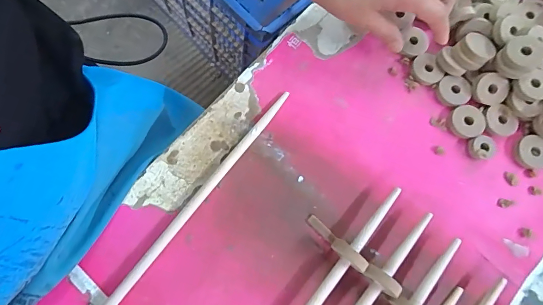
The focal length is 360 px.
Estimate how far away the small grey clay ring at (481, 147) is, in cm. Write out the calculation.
Edge pixels: (467, 147), (496, 147)
Physical size ≈ 3.1 cm
Size in the image = 496 - 467 = 29 px
Distance from the camera = focal length × physical size / size in the image = 360 × 3.1 / 29 = 38.5 cm
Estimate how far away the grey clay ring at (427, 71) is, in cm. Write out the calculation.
Edge pixels: (409, 73), (444, 73)
Physical size ≈ 3.9 cm
Size in the image = 444 - 409 = 35 px
Distance from the camera = focal length × physical size / size in the image = 360 × 3.9 / 35 = 40.1 cm
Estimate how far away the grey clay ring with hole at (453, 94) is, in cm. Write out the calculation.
Edge pixels: (434, 90), (471, 90)
Physical size ≈ 4.1 cm
Size in the image = 471 - 434 = 37 px
Distance from the camera = focal length × physical size / size in the image = 360 × 4.1 / 37 = 39.9 cm
